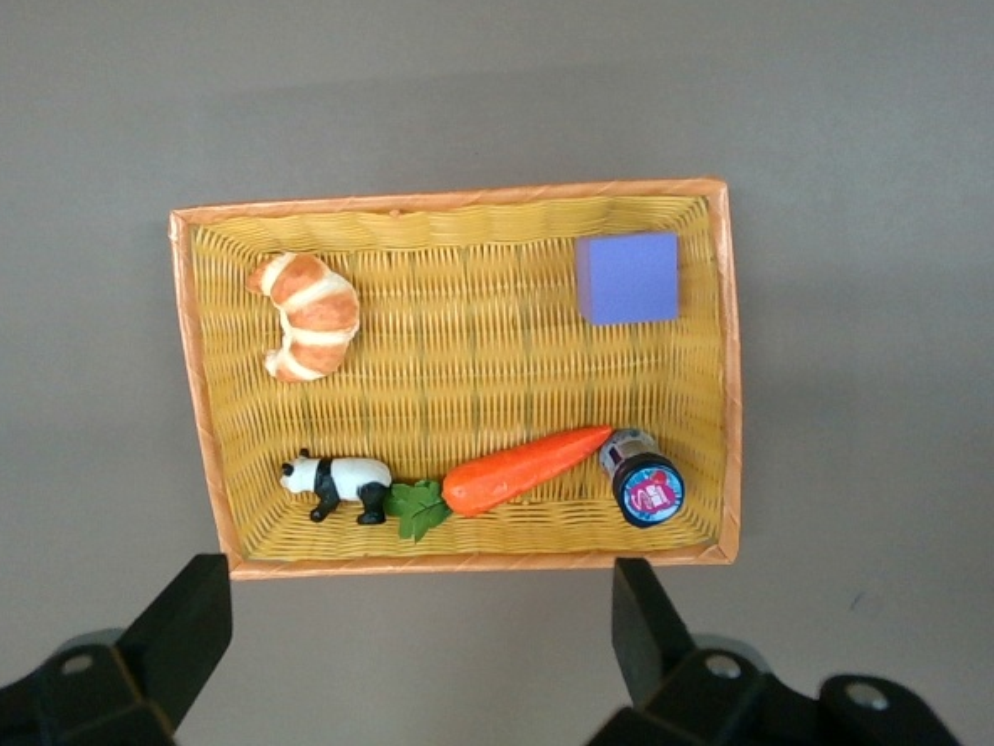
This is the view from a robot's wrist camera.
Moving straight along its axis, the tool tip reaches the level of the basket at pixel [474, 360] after 0.37 metres.
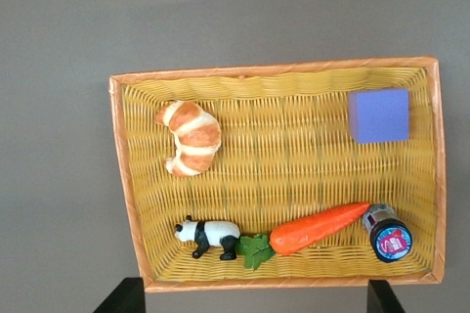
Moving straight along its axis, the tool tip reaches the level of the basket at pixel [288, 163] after 0.36 metres.
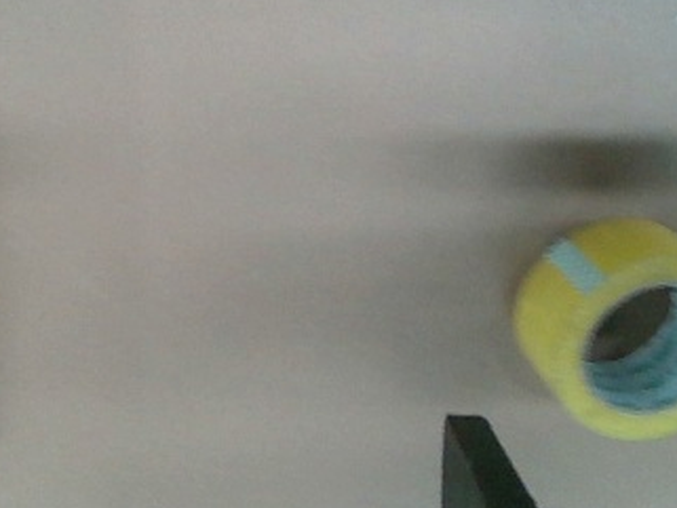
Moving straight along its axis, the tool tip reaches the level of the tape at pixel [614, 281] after 0.24 metres.
